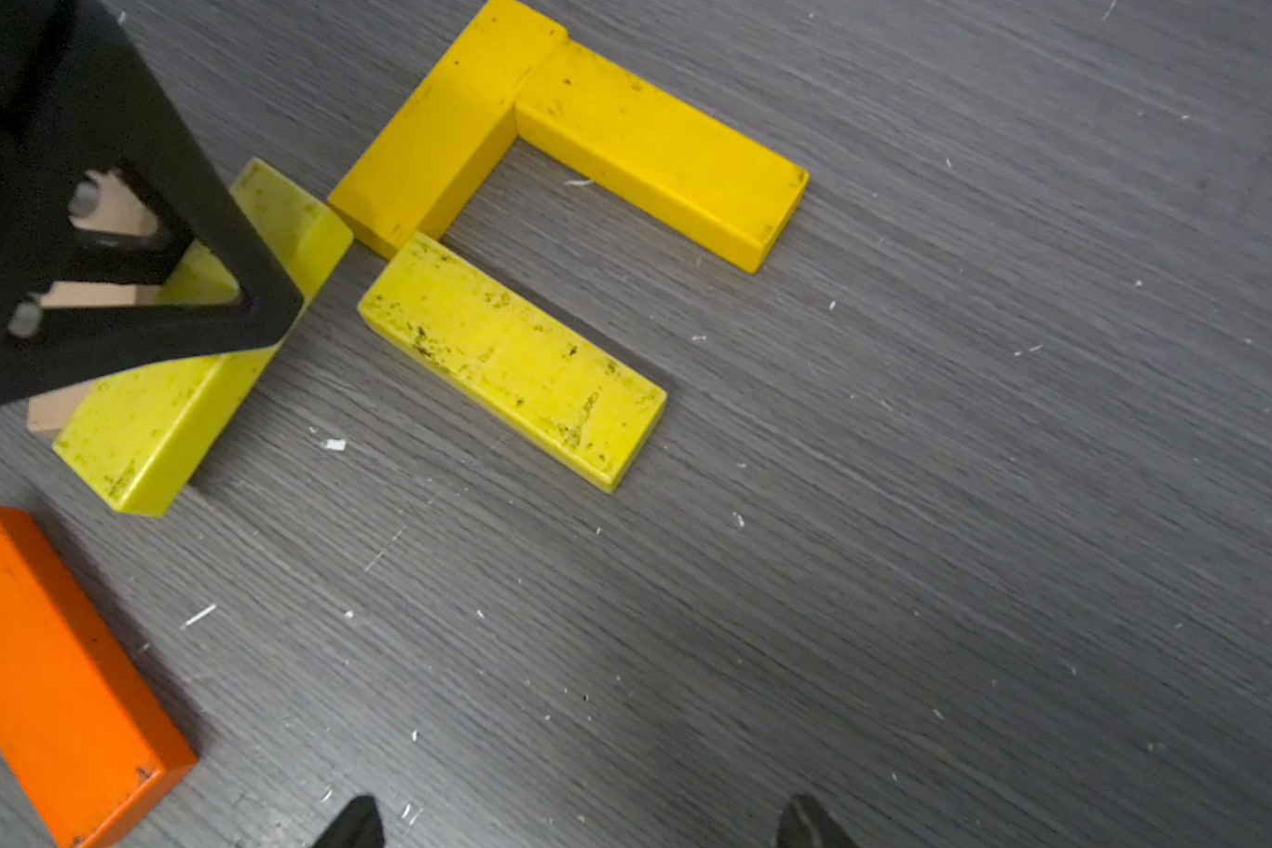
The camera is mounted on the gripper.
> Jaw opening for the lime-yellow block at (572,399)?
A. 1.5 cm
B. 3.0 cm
B. 3.0 cm
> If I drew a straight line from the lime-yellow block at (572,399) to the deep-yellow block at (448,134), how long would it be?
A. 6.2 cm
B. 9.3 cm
B. 9.3 cm
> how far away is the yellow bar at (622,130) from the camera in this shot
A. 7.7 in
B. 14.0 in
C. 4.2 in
A. 7.7 in
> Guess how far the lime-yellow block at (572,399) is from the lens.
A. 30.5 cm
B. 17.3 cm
B. 17.3 cm
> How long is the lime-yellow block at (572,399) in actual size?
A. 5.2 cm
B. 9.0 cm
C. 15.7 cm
B. 9.0 cm
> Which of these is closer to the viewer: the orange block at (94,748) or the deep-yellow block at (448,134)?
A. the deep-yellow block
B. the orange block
B. the orange block
